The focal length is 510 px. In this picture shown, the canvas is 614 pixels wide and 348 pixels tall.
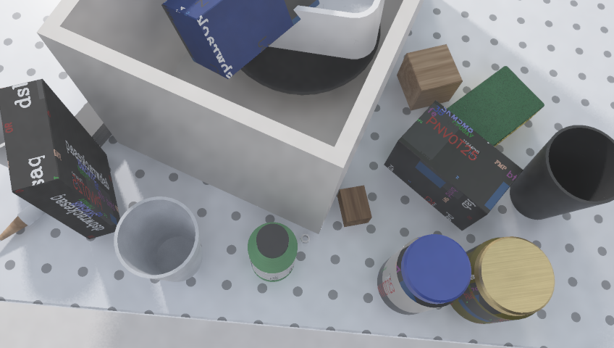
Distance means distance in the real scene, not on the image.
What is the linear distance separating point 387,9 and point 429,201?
27.2 centimetres

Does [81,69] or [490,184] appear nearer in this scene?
[81,69]

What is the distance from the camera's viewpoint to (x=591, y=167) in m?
0.552

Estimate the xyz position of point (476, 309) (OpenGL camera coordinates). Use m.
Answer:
(0.168, -0.134, -0.502)

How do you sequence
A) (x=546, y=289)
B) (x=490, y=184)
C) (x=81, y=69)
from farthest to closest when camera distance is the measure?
(x=490, y=184) > (x=546, y=289) > (x=81, y=69)

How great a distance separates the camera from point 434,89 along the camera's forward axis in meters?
0.596

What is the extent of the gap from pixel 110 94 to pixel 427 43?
41.5cm

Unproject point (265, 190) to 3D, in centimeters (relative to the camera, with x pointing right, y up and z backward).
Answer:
(-4.2, -1.6, -51.1)

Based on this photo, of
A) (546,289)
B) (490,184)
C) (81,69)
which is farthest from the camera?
(490,184)

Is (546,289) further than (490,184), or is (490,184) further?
(490,184)

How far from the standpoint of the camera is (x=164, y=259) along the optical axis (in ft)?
1.818

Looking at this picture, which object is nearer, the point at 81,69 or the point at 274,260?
the point at 81,69

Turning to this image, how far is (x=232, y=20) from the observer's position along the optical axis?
47.2 cm

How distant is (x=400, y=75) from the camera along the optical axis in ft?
2.099

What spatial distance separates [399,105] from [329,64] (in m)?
0.103

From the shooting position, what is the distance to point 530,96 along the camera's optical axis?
611 millimetres

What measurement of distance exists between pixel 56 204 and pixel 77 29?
151 millimetres

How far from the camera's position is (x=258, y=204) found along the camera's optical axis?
22.59 inches

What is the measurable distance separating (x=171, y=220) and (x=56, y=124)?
0.145m

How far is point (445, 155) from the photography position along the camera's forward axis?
53.7 cm

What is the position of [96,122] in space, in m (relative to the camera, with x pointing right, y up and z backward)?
(-0.238, 0.058, -0.573)

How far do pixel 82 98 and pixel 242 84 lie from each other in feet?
0.638

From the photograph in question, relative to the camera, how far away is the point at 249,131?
1.268 feet
